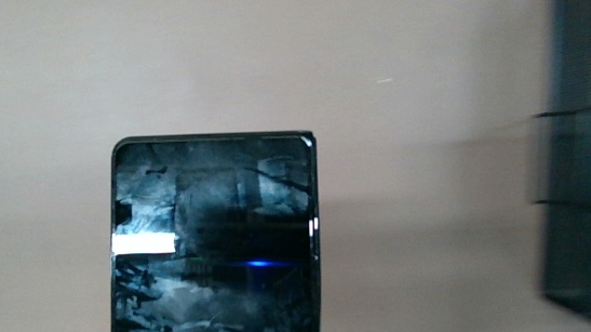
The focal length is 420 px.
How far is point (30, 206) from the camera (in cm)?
43.3
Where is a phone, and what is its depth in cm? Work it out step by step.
Position in the image: (215, 237)
Opposite edges: (112, 273), (319, 273)
Apparent span = 319 - 112 = 207 px
True span ≈ 7.2 cm
Depth = focal length · true span / apparent span = 420 · 7.2 / 207 = 14.6 cm
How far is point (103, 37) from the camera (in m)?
0.412
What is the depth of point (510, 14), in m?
0.409
